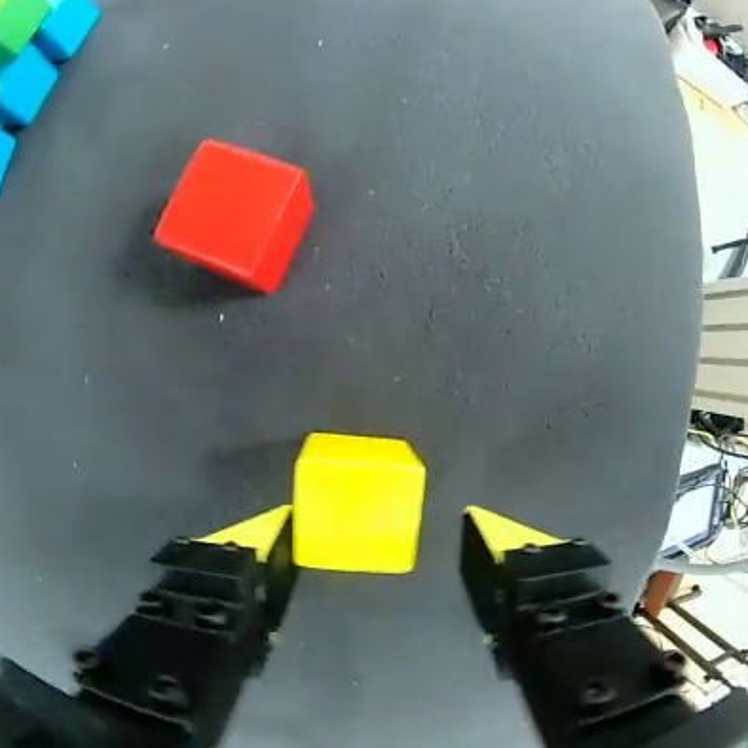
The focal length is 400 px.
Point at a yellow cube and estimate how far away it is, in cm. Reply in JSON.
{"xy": [357, 486], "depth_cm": 9.0}
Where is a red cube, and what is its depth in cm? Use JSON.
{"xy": [240, 209], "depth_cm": 8.6}
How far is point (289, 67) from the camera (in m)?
0.114
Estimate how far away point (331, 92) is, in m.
0.115
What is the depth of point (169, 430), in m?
0.115
